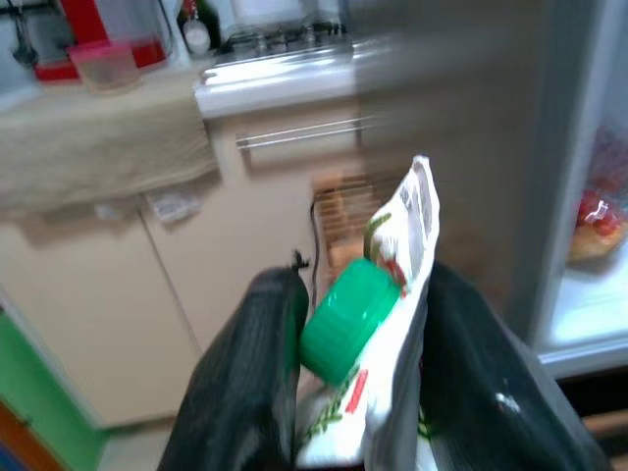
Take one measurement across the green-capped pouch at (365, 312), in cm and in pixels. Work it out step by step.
Physical size ~ 2.0 cm
Opposite edges: (323, 308), (425, 319)
Size in the image = sqrt((425 - 323)**2 + (319 - 308)**2) = 103 px
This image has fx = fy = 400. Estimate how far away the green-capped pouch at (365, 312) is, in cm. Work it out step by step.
Depth = focal length * physical size / size in the image = 400 * 2.0 / 103 = 7.8 cm
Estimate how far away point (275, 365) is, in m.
0.062
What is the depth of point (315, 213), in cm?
67.2
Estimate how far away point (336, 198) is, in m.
0.597
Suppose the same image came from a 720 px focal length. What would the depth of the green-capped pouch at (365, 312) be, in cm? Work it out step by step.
Depth = focal length * physical size / size in the image = 720 * 2.0 / 103 = 14.0 cm
